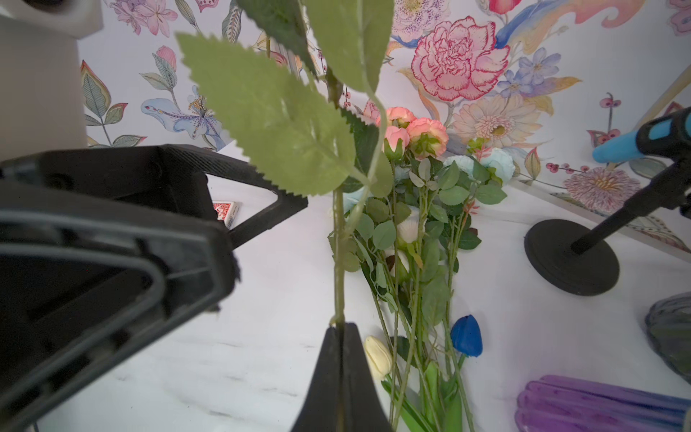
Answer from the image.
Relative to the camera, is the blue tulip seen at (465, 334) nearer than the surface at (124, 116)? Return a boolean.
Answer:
True
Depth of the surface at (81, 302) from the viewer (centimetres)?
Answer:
8.4cm.
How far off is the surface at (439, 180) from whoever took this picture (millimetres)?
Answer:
383mm.
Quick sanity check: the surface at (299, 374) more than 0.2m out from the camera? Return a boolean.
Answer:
True
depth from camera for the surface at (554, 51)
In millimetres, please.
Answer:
332mm.
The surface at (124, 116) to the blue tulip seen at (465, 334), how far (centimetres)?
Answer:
68.2cm.
